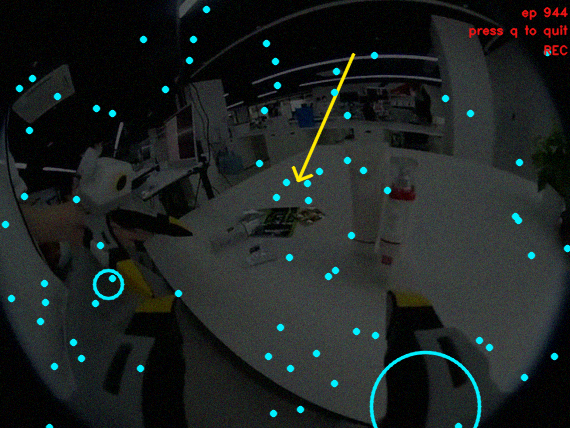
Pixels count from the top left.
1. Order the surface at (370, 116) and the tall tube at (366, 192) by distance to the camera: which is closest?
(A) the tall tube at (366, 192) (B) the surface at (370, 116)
(A)
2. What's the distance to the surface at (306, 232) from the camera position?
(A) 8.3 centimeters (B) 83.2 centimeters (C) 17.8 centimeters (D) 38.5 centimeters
(D)
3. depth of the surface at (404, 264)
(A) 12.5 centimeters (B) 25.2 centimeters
(B)
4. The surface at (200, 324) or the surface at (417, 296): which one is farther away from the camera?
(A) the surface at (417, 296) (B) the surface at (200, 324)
(B)
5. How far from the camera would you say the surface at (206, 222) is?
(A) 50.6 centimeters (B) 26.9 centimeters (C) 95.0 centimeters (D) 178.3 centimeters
(A)
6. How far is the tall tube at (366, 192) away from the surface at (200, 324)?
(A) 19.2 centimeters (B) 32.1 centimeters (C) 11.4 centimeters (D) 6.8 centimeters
(B)
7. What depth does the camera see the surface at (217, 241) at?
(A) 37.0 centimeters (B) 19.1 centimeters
(A)
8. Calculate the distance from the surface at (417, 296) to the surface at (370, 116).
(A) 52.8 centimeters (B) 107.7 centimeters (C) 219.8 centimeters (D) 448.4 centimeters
(D)
